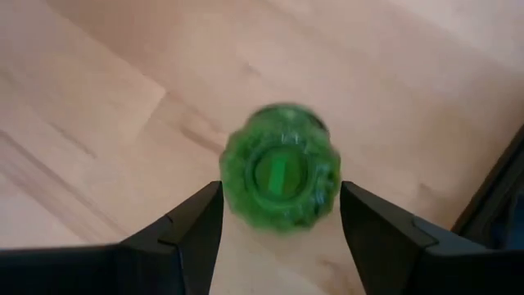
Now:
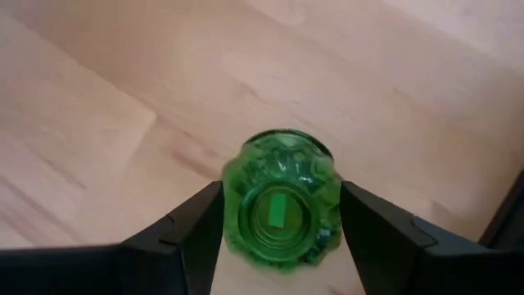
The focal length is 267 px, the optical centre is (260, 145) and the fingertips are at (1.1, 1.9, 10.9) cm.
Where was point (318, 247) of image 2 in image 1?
[313, 211]
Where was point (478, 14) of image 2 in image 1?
[474, 13]
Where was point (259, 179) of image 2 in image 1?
[264, 144]
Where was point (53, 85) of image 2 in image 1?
[66, 59]
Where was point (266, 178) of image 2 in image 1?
[269, 143]
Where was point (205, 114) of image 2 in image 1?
[212, 92]
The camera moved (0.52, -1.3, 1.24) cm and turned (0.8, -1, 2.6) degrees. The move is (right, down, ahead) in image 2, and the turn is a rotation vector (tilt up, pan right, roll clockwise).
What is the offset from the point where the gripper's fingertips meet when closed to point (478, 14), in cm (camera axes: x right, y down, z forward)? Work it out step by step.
In image 1: (474, 13)
Lens distortion: small
Corrected for the turn = (474, 13) rotated by (-0.8, 1, -2.6) degrees = (474, 6)
Disparity in y = 6 - 14 = -8 px, too small to triangulate
Depth ≈ 17.6 cm
Right of the camera ≈ 14.6 cm
Down from the camera ≈ -8.8 cm
From the fingertips = (right, down, depth) - fingertips = (14.6, -8.8, 17.6) - (1.1, 1.9, 10.9) = (13.5, -10.7, 6.7) cm
Between the fingers? no
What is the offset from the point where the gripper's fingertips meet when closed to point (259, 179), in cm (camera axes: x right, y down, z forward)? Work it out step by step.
In image 1: (264, 144)
Lens distortion: small
Corrected for the turn = (264, 144) rotated by (-0.8, 1, -2.6) degrees = (269, 147)
Disparity in y = 147 - 179 = -32 px
Pixels from centre = 147 - 145 = 2 px
Depth = (focal length · move down - pixels from centre · move ahead) / disparity = (267 · (-1.3) - 2 · 1.24) / (-32) = (-347.1 - 2.48) / (-32) = -349.58 / (-32) = 10.9 cm
Right of the camera = (x - centre x) · depth / focal length = (259 - 260) · 10.9 / 267 = 0.0 cm
Down from the camera = (y - centre y) · depth / focal length = (179 - 145) · 10.9 / 267 = 1.4 cm
From the fingertips = (right, down, depth) - fingertips = (0.0, 1.4, 10.9) - (1.1, 1.9, 10.9) = (-1.1, -0.5, 0.0) cm
Between the fingers? yes
